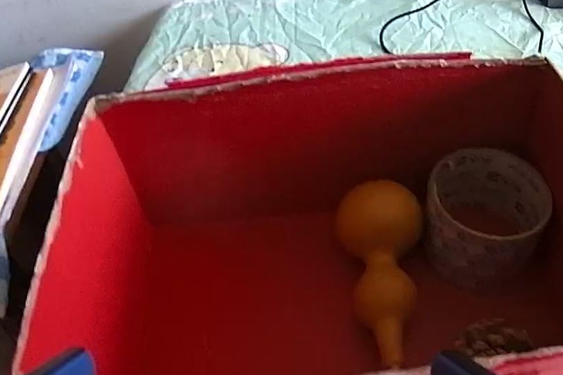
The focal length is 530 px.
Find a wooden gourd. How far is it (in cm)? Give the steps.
Pixel: (376, 215)
Endpoints: (379, 180), (379, 352)
Apparent span = 352 − 180 = 172 px
Actual span ≈ 10.7 cm
Depth = focal length × actual span ÷ apparent span = 530 × 10.7 ÷ 172 = 33.0 cm
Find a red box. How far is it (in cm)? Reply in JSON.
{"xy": [190, 258], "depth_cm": 37.8}
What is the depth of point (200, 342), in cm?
33.8
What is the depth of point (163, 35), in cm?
57.6
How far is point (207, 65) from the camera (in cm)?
52.9
